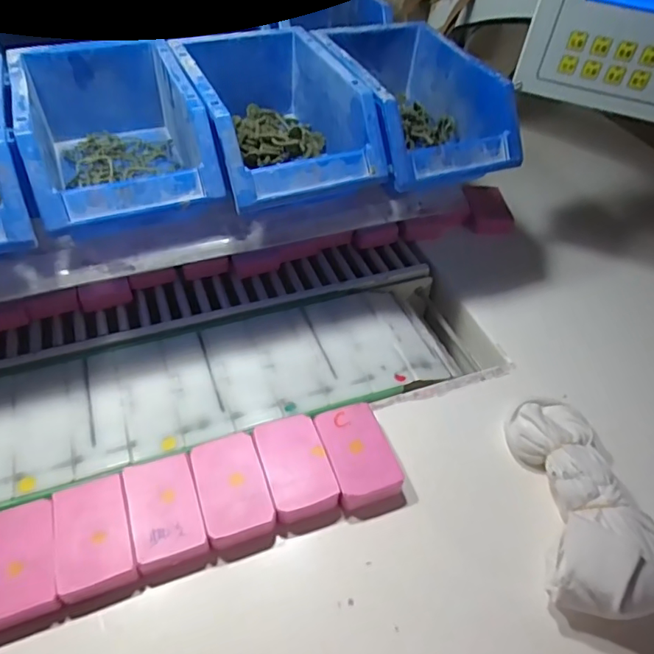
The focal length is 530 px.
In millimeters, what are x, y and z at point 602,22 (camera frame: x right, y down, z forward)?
(210, -232, 407)

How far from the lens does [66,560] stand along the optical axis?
12.85 inches

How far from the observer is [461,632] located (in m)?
0.327

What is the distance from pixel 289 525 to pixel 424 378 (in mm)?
169

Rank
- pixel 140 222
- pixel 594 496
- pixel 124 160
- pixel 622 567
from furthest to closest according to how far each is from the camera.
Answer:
pixel 124 160 > pixel 140 222 > pixel 594 496 > pixel 622 567

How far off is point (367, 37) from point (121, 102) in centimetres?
23.0

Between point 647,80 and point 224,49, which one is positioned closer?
point 647,80

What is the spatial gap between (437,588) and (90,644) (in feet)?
0.695

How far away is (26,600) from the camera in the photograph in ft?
1.022

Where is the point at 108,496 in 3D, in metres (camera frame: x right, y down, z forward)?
(-0.145, 0.113, 0.355)

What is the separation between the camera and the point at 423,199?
1.492 ft

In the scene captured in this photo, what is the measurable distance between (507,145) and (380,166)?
0.117 metres

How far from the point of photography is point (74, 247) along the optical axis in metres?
0.387

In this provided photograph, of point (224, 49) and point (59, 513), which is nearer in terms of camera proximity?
point (59, 513)

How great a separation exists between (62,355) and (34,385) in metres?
0.037

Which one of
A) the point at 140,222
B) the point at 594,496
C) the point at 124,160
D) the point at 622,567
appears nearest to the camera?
the point at 622,567

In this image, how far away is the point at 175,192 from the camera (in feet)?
1.240

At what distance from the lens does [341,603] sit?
0.336 m

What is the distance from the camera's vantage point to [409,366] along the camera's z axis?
46.1 cm

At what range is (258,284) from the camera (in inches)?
20.95

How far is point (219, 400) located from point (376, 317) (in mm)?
167

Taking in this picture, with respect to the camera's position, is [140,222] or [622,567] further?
[140,222]

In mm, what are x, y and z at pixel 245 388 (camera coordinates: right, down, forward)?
(-66, 50, 434)
